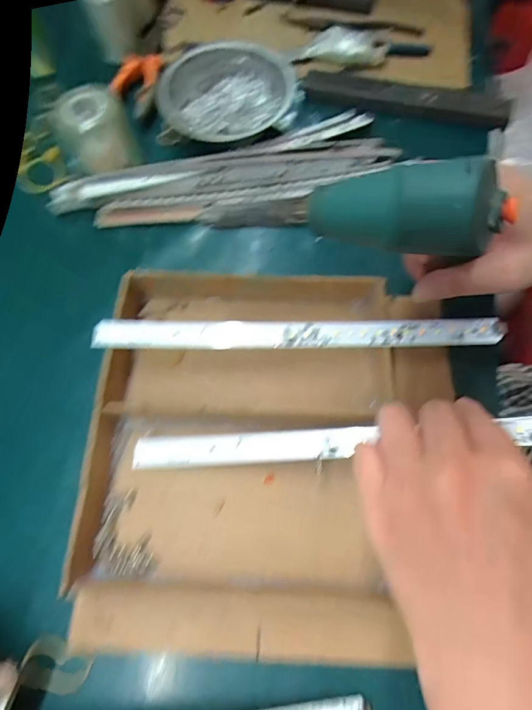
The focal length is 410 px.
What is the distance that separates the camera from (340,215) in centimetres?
21.8

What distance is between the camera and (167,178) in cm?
36.8

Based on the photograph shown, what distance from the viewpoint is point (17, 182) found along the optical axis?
0.393 metres

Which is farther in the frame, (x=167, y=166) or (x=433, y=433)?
(x=167, y=166)

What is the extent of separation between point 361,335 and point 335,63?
309mm

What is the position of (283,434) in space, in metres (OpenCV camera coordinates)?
(0.012, 0.055, 0.281)

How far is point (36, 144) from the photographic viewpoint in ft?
1.375

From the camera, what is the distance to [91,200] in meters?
0.361

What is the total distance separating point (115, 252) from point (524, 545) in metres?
0.358

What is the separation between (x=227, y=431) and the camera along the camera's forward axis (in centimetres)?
29.1

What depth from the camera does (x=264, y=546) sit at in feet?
0.899

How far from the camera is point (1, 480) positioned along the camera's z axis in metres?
0.322

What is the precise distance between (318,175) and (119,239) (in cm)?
18.9

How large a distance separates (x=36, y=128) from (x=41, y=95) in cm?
4.4

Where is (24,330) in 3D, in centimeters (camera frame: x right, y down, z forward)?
(-22.3, -2.3, 37.7)

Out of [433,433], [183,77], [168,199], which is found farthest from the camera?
[183,77]

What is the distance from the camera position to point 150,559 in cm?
27.0

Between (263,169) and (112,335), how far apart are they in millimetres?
203

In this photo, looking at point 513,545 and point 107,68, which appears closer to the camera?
point 513,545

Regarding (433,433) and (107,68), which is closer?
(433,433)

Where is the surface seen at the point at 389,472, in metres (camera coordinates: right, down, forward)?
(0.060, 0.056, 0.197)

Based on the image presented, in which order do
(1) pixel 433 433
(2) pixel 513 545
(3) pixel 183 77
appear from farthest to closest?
(3) pixel 183 77 > (1) pixel 433 433 > (2) pixel 513 545
